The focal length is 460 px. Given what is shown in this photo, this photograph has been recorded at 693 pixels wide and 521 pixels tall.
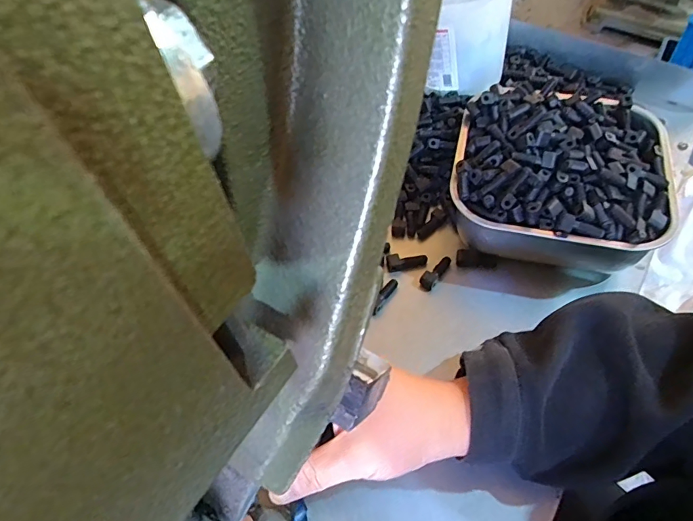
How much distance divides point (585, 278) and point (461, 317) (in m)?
0.119

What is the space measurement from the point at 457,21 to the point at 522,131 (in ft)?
0.475

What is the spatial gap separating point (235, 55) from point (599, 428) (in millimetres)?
265

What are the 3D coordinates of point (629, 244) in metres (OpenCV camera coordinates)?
(0.210, -0.012, 0.324)

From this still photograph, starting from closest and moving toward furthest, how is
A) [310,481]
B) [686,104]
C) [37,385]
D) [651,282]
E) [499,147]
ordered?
[37,385]
[310,481]
[499,147]
[686,104]
[651,282]

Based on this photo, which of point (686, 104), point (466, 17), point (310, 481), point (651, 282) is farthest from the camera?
point (651, 282)

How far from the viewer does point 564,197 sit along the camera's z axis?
0.349m

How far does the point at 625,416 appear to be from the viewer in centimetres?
24.6

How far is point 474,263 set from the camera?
1.321 ft

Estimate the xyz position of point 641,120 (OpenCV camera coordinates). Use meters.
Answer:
(0.269, -0.127, 0.404)

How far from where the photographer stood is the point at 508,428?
0.810ft

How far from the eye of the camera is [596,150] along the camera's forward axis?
37.5cm

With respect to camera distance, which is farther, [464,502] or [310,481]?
[464,502]

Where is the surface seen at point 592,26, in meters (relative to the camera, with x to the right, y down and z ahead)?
(1.190, -1.122, 2.188)

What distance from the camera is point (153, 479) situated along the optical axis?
0.080 meters

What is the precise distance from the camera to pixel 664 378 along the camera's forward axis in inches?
9.97

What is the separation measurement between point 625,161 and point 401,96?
342 millimetres

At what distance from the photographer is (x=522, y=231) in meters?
0.343

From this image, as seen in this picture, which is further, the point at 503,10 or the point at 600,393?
the point at 503,10

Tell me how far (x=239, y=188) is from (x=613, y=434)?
0.823 feet

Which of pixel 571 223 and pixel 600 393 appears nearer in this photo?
pixel 600 393

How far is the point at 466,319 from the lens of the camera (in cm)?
37.6

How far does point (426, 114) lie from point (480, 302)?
0.230 metres
